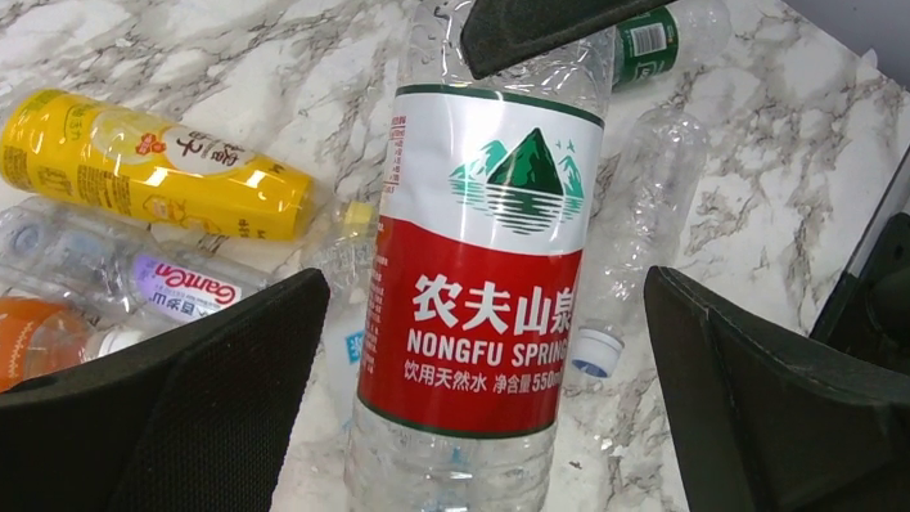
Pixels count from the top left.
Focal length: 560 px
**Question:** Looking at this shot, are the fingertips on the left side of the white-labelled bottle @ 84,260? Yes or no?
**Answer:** No

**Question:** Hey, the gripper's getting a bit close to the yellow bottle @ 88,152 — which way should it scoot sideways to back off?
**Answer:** Right

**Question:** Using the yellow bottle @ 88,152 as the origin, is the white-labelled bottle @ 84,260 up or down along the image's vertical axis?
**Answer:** Down

